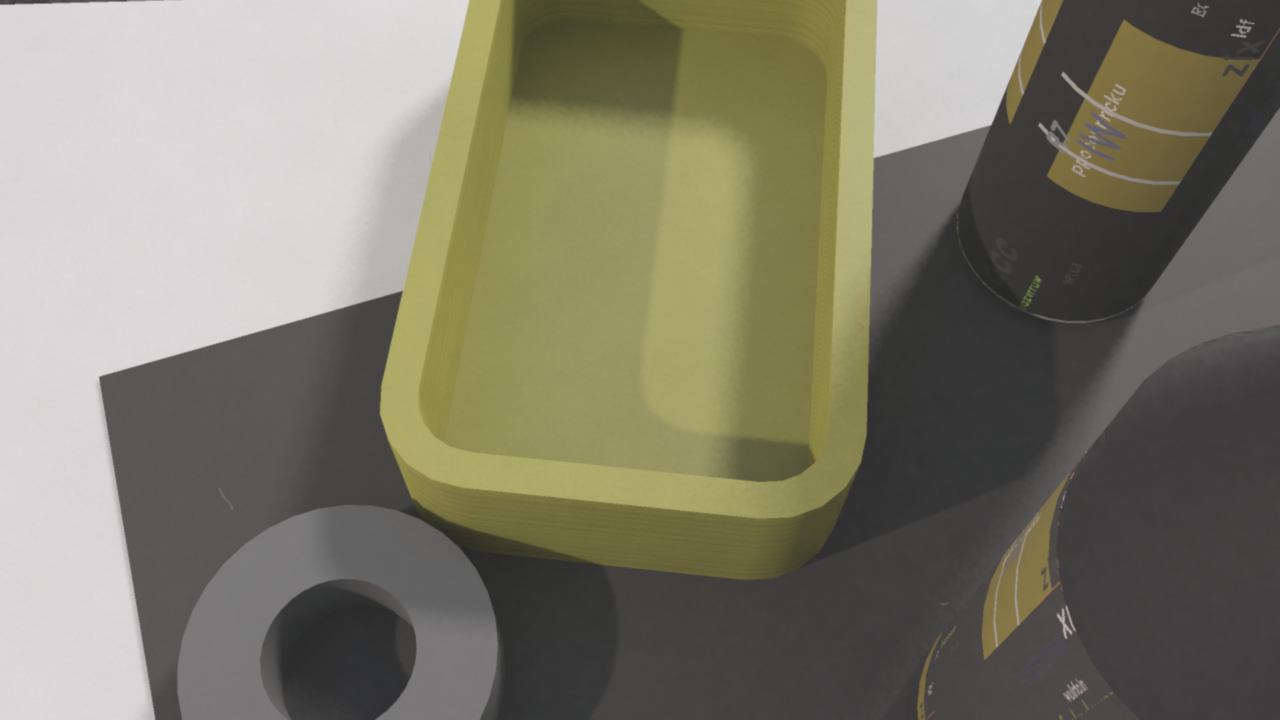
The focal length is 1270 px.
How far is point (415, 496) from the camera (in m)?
0.281
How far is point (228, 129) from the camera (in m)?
0.349
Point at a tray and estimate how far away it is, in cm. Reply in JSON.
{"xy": [643, 284], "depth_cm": 32.2}
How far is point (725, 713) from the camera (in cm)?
27.5
